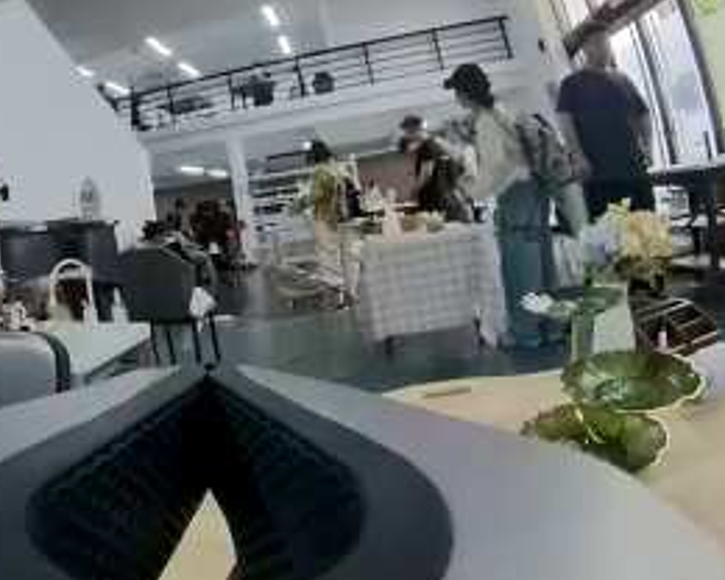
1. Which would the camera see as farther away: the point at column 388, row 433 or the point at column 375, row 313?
point at column 375, row 313
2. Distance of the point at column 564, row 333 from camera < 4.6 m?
yes
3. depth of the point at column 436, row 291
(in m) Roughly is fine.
2.43
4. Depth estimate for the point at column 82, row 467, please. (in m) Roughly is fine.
0.06
